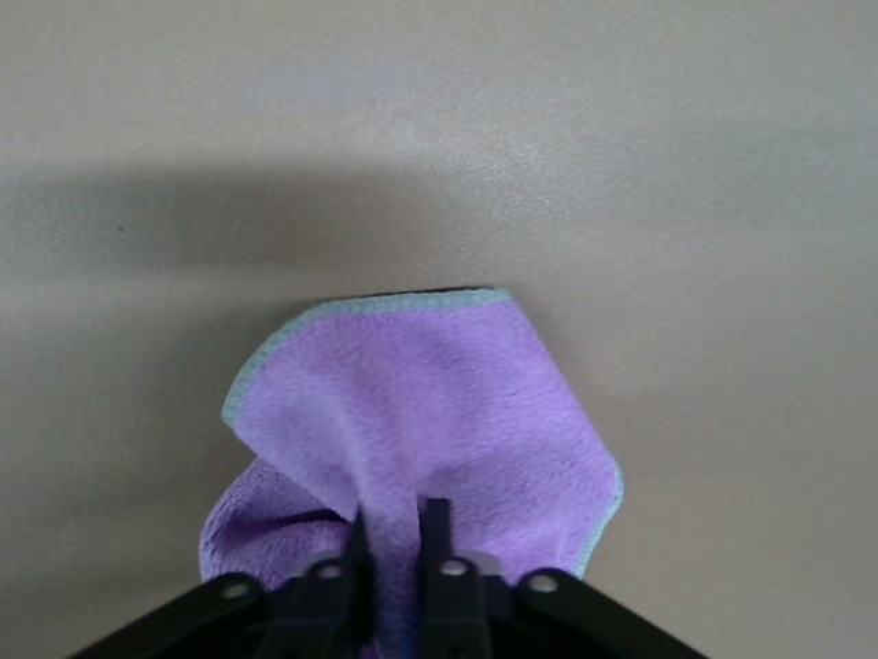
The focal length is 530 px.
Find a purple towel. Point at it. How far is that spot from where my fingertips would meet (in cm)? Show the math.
Where the fingertips would meet: pixel (407, 525), depth ≈ 16.4 cm
Purple towel: pixel (379, 404), depth ≈ 13.9 cm
Ahead = object depth - fingertip depth = 13.9 - 16.4 = -2.5 cm
Right of the fingertips ≈ -0.6 cm
Down from the fingertips ≈ -4.1 cm
Straight-line distance = √(ahead² + right² + down²) = √((-2.5)² + (-0.6)² + (-4.1)²) = 4.8 cm
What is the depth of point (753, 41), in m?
0.165
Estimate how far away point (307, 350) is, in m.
0.149
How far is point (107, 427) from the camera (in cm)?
17.1
